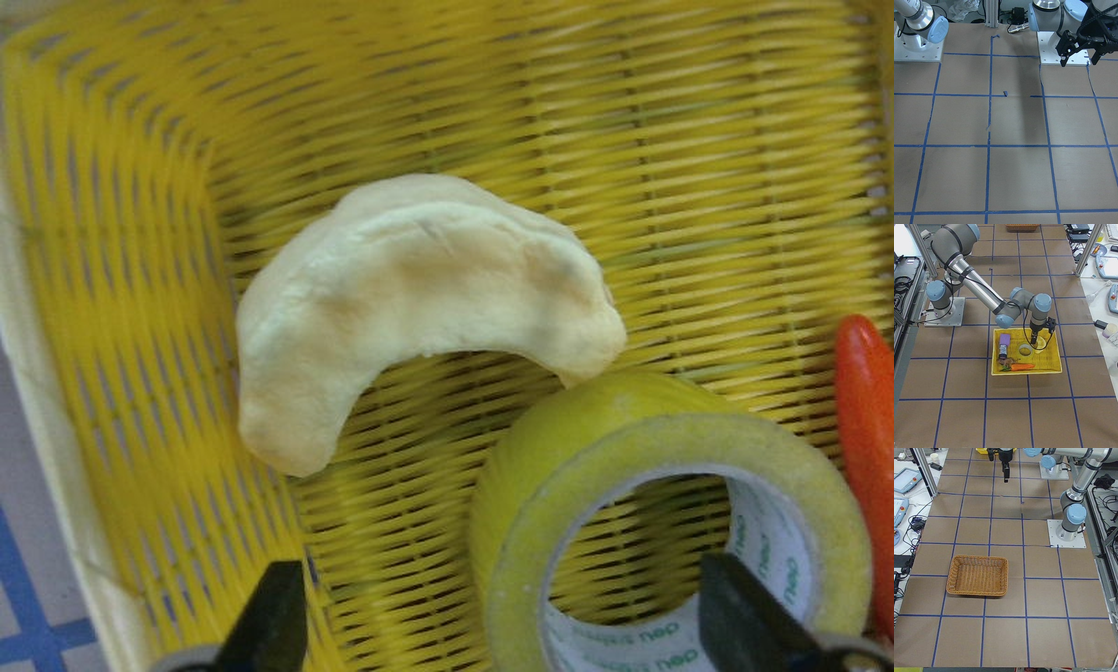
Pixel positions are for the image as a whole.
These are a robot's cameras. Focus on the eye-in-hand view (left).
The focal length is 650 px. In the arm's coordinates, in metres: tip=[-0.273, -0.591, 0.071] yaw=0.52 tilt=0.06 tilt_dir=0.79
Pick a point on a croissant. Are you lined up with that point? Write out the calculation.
Croissant: pixel (418, 279)
Spot straight below the gripper: (485, 526)
Error right in the image ≈ -0.017 m
Error up in the image ≈ 0.072 m
Image right, in the arm's axes = (cos(yaw), sin(yaw)) = (cos(0.52), sin(0.52)) = (0.868, 0.497)
Image up, in the arm's axes = (-sin(yaw), cos(yaw)) = (-0.497, 0.868)
Move = error right × image right + error up × image up = -0.017 × (0.868, 0.497) + 0.072 × (-0.497, 0.868) = (-0.051, 0.054) m
New position = tip + move = (-0.273, -0.591) + (-0.051, 0.054) = (-0.324, -0.537) m
Distance to move = √((-0.051)² + 0.054²) = 0.074 m
Lined up (within 0.02 m)? 0.074 ≥ 0.02, so no
